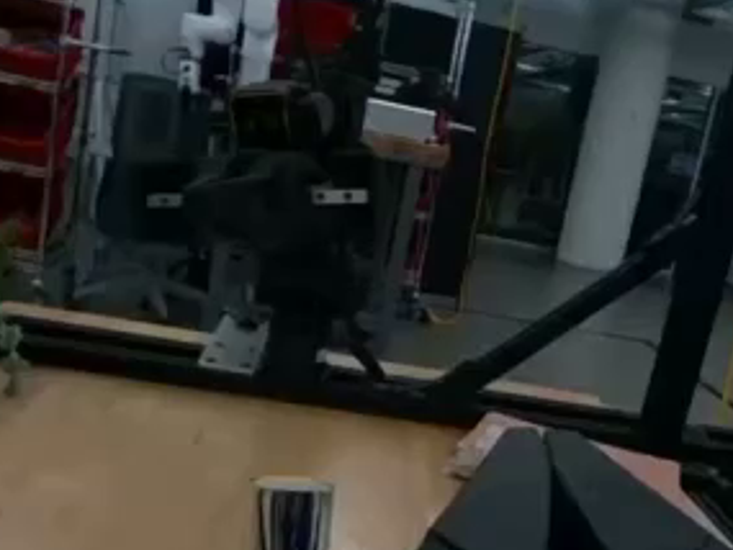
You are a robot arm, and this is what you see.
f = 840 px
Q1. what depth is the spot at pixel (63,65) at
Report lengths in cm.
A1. approximately 340.0 cm

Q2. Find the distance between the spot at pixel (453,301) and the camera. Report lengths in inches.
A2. approximately 168.6 in

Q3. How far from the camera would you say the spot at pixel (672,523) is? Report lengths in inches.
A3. approximately 2.9 in

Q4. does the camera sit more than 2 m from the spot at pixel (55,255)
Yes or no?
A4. yes

